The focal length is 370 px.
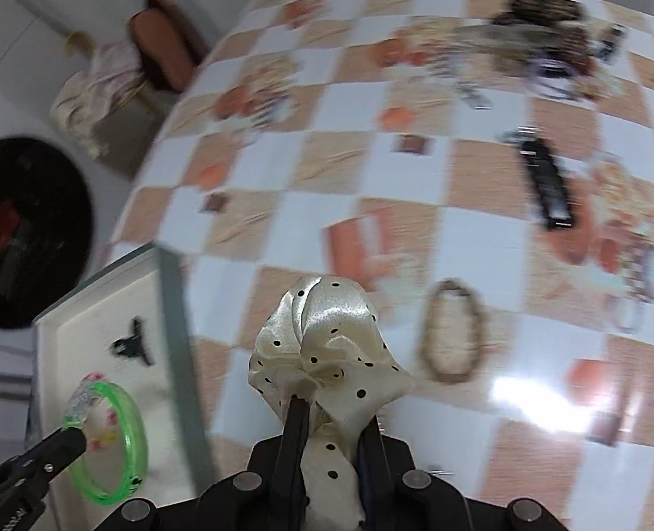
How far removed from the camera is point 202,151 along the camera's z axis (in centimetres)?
35.2

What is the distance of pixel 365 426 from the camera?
98 millimetres

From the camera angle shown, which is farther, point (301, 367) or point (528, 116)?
point (528, 116)

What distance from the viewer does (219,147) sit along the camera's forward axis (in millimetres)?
346

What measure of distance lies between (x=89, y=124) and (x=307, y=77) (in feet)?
2.113

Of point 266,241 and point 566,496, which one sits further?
point 266,241

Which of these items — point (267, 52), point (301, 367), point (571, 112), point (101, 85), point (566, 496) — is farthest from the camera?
point (101, 85)

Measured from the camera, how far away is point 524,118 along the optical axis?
25.6 cm

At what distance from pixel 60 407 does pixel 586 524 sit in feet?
1.600

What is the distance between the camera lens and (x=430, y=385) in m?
0.210

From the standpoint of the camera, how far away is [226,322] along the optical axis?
27.3 cm

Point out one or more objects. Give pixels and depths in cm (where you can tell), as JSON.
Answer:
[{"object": "tray", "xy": [99, 305], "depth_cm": 32.3}, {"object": "black hair clip", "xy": [545, 181], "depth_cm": 22.3}, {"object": "bangle", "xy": [118, 448]}, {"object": "checkered tablecloth", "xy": [456, 198], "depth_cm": 24.9}, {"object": "brown bead bracelet", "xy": [453, 339]}]

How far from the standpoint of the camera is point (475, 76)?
28.6cm

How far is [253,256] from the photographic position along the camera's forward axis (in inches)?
11.27

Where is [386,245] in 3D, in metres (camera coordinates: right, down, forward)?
(0.042, -0.015, 0.254)

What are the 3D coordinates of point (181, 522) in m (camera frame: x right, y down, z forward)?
(-0.032, 0.054, 0.060)

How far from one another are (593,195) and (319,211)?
212 millimetres

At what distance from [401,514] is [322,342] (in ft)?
0.208
